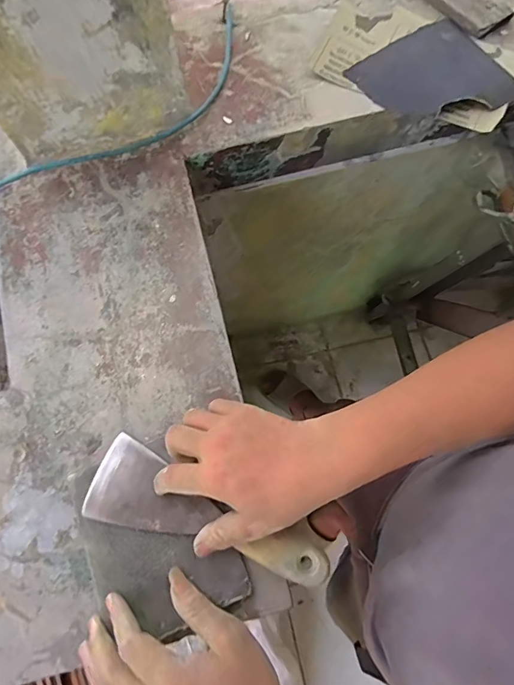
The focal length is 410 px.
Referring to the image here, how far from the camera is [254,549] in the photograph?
13.08 inches

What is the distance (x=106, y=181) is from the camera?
43.3cm

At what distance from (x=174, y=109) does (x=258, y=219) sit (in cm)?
28.0

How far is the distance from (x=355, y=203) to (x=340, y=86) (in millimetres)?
304

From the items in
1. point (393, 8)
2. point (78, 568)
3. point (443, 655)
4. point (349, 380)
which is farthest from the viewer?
point (349, 380)

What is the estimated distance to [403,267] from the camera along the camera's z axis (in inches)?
43.95

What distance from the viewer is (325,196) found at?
26.79 inches

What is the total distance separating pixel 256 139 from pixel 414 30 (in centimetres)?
25.1

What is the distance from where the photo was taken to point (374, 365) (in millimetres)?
1300

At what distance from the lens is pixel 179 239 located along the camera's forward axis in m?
0.417

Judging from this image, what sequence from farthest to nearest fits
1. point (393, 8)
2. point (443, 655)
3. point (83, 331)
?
point (393, 8)
point (83, 331)
point (443, 655)

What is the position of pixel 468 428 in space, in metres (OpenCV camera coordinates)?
(0.141, 0.056, 0.287)

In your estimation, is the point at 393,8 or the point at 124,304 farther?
the point at 393,8

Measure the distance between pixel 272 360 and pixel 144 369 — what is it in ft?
3.064

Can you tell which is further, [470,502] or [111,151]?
[111,151]

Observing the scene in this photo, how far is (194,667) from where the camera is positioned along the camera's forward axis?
0.927 feet

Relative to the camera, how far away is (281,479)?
0.285 metres

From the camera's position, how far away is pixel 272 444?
294mm

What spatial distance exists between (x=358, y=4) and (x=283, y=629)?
1318 millimetres

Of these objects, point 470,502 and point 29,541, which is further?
point 29,541

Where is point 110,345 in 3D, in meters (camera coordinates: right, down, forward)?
(-0.141, 0.002, 0.390)

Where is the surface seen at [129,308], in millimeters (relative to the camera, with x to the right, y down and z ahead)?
(-126, -35, 400)

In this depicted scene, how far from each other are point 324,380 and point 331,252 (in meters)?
0.492
